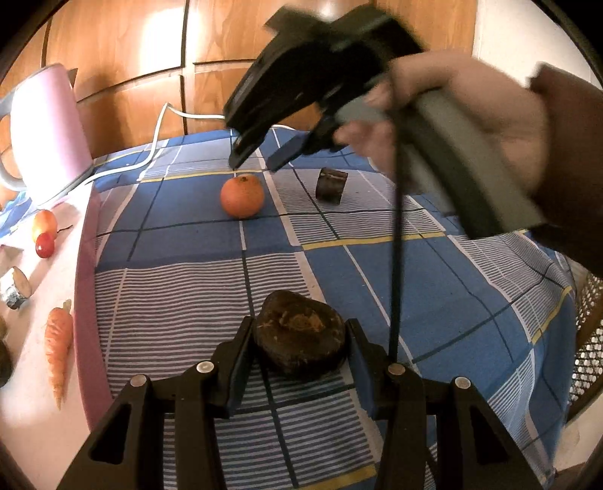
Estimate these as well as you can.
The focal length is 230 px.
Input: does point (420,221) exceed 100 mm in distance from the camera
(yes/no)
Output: yes
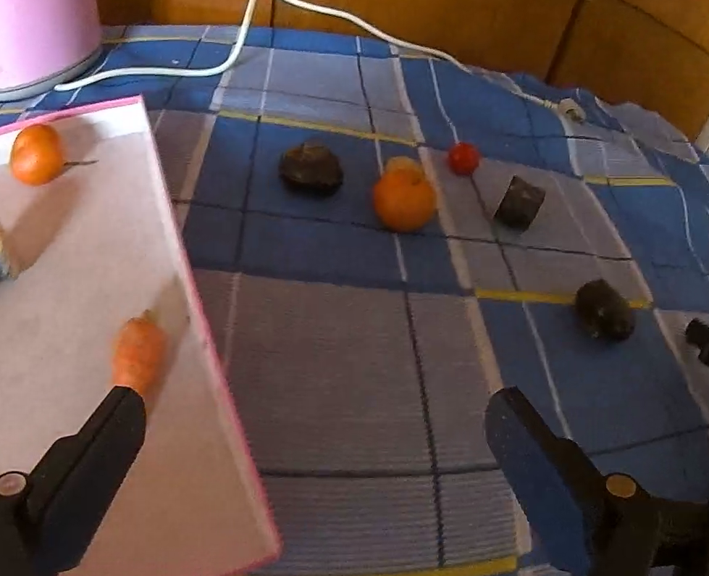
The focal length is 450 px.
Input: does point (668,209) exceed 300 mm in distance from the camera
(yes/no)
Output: yes
